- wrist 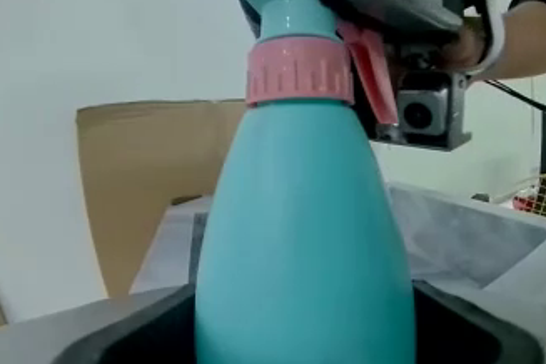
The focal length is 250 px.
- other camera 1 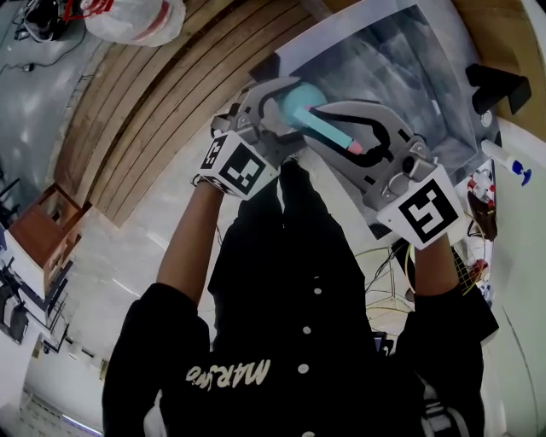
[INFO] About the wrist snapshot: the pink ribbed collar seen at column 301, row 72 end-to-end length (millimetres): 36
